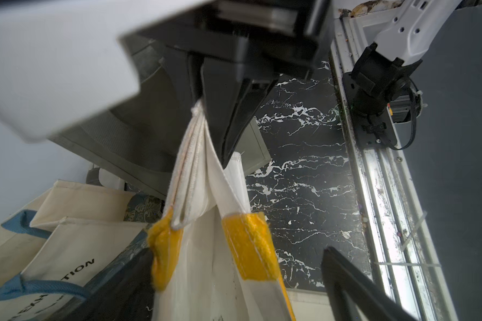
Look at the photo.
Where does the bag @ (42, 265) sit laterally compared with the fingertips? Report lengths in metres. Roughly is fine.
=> left 0.25
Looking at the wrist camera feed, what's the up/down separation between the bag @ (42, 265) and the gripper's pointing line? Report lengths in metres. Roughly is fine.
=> down 0.13
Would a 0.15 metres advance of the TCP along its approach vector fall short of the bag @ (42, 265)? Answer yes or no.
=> No.
